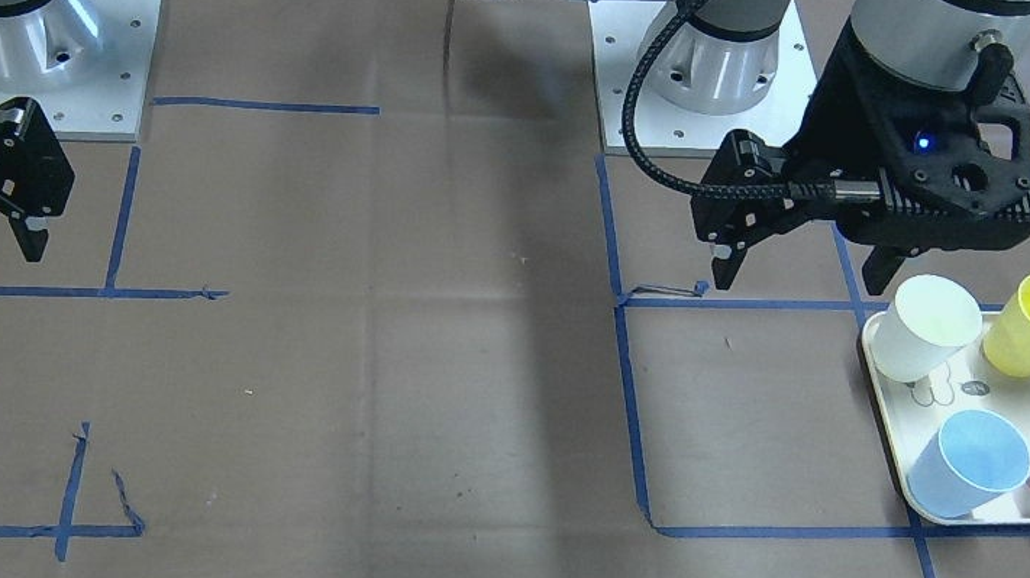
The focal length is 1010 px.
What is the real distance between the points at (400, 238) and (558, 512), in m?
0.321
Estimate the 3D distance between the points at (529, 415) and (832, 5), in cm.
69.1
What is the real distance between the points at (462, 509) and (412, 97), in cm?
48.6
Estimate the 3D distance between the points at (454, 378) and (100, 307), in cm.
33.9
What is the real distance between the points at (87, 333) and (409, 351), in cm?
29.9
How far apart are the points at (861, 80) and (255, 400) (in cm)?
59.6
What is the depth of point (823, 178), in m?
0.518
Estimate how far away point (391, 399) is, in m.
0.917
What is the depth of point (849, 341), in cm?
97.3
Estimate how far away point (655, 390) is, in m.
0.938
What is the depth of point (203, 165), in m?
1.045
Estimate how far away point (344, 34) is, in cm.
115.0
